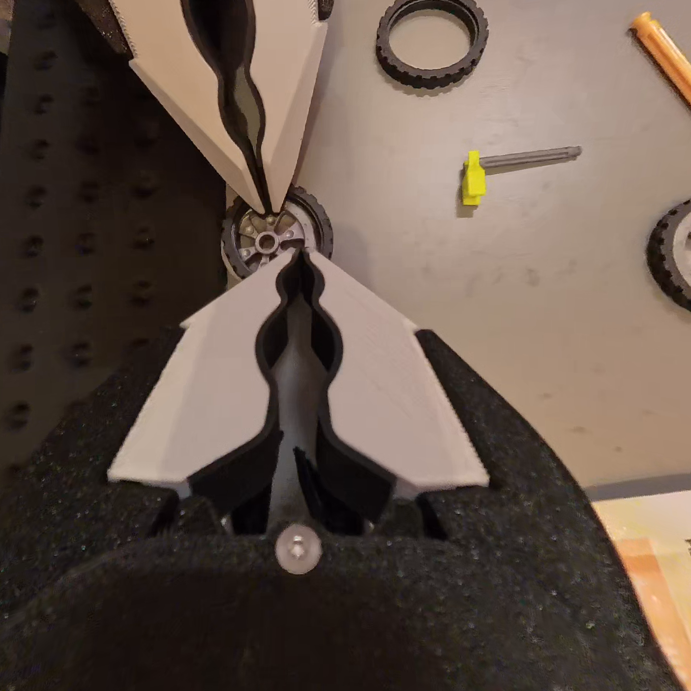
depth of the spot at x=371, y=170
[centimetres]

15.8

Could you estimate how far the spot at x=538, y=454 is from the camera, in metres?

0.075

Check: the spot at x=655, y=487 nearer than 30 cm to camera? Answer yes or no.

yes

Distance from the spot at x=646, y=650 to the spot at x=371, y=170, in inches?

6.0

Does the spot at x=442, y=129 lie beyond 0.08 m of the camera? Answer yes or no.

yes

